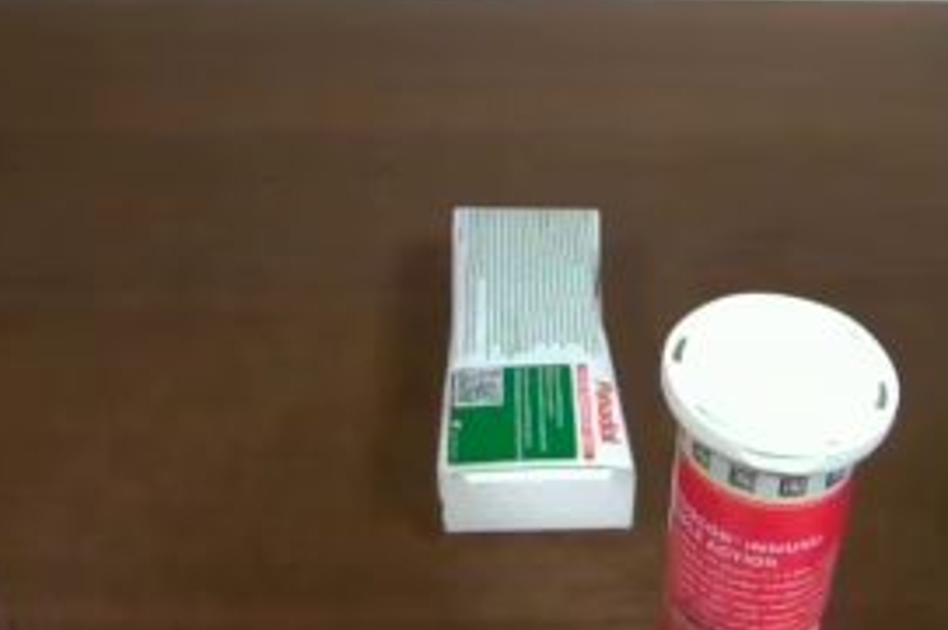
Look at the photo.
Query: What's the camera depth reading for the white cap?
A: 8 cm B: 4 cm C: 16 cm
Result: C
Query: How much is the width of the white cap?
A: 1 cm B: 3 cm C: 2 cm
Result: B
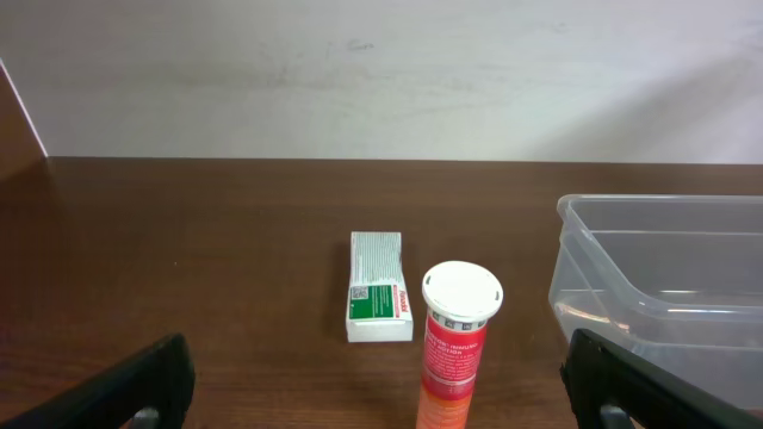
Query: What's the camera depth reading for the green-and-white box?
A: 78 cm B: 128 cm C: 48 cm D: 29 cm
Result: D
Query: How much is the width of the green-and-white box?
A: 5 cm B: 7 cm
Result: A
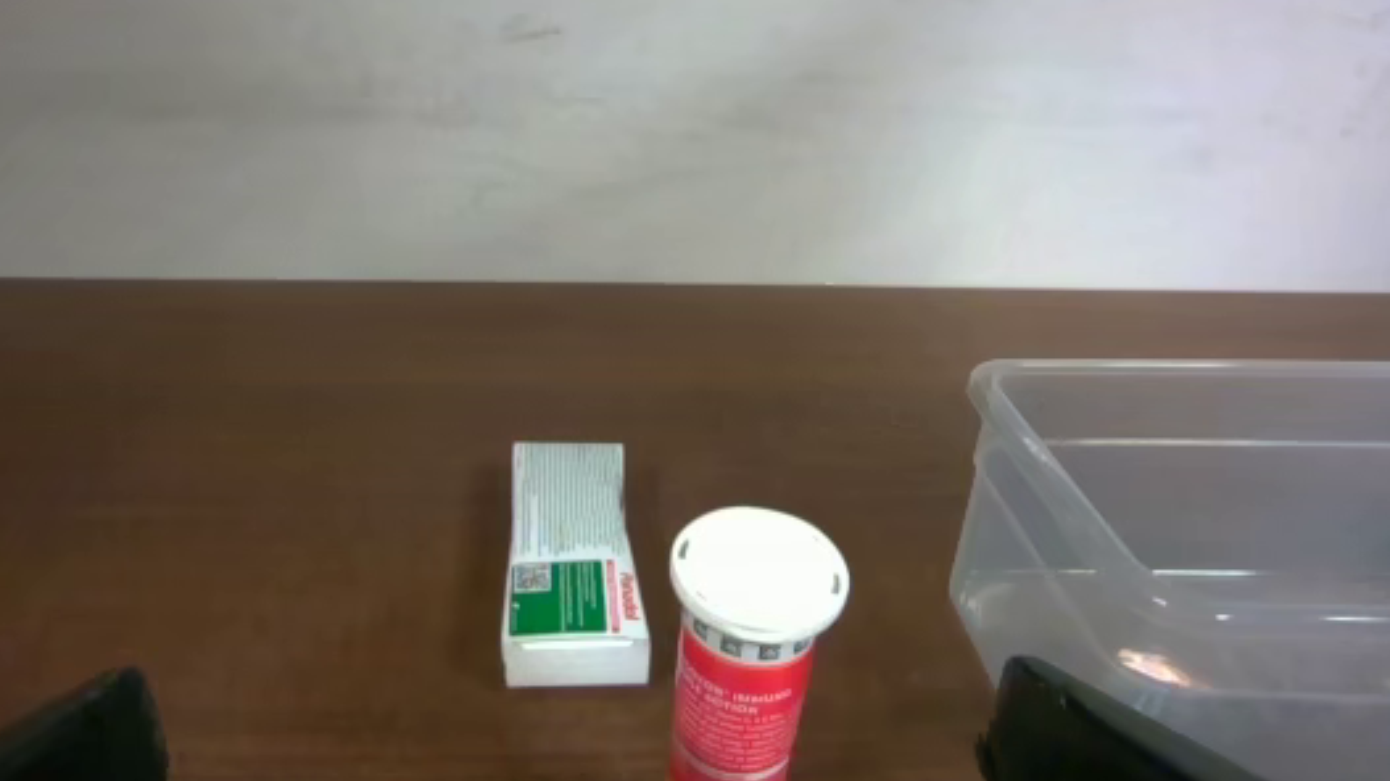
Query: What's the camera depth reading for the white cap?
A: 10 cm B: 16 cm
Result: B
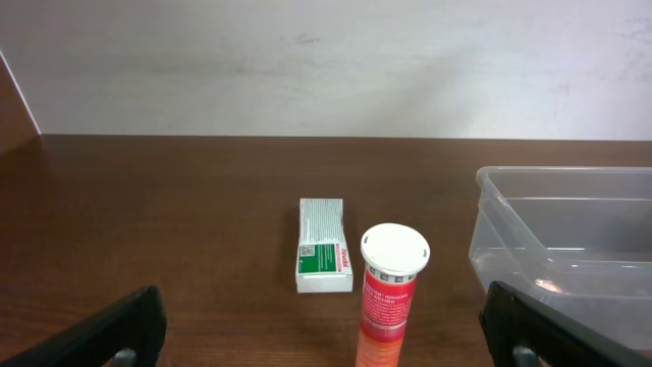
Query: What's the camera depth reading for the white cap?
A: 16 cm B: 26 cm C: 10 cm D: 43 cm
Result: A
